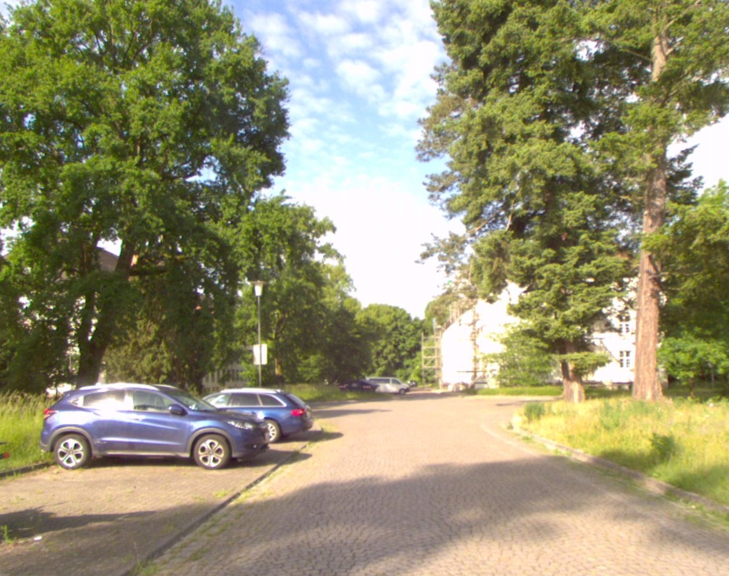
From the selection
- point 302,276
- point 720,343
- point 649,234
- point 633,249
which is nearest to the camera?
point 720,343

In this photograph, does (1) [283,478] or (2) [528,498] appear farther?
(1) [283,478]

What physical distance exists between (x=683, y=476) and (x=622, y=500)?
1.20 meters

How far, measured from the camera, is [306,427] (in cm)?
1497

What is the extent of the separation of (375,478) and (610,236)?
16.9 m

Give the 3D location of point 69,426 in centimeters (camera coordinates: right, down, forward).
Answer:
(-540, 257, 1039)

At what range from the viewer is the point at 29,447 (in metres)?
11.2

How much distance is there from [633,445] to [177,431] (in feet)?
28.9

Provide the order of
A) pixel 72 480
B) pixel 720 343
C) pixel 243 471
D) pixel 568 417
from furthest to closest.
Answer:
pixel 720 343 → pixel 568 417 → pixel 243 471 → pixel 72 480

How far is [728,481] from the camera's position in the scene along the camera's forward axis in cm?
704

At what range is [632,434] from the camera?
1198 centimetres

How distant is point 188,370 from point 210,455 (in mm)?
40201

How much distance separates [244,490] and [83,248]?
30348 millimetres

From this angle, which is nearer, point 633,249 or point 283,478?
point 283,478

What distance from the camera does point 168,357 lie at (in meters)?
48.2

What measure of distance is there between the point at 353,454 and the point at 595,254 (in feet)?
47.0

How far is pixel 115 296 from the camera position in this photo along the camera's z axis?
2777 cm

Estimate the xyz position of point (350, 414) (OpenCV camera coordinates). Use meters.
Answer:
(-0.65, 6.11, 26.75)

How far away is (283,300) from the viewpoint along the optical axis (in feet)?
206

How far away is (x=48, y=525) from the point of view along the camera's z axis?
22.2ft

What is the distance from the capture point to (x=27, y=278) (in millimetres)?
35447

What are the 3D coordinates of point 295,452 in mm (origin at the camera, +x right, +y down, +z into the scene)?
(-1684, 4053, 13628)

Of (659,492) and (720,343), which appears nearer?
(659,492)
